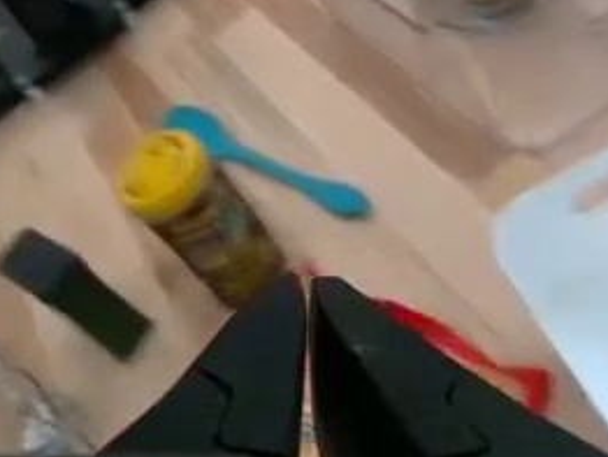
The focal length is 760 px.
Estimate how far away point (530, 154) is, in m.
0.414
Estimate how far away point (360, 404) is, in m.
0.074
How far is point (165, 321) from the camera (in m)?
0.459
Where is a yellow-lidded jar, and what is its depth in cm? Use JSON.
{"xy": [177, 193], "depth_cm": 36.2}
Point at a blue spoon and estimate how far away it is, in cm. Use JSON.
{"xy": [342, 200], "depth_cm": 44.9}
